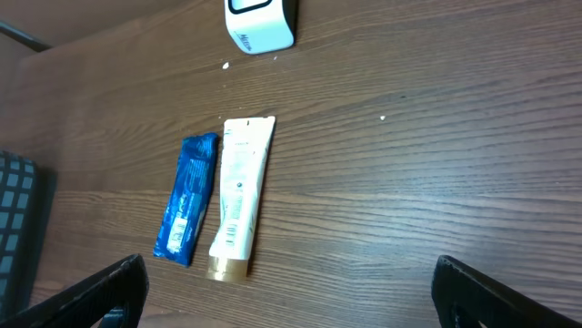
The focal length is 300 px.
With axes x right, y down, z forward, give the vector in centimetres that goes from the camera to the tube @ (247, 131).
[-5.5, -4.2, 40.5]

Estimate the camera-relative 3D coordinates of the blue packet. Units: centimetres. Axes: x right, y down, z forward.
[-13.5, 5.7, 39.3]

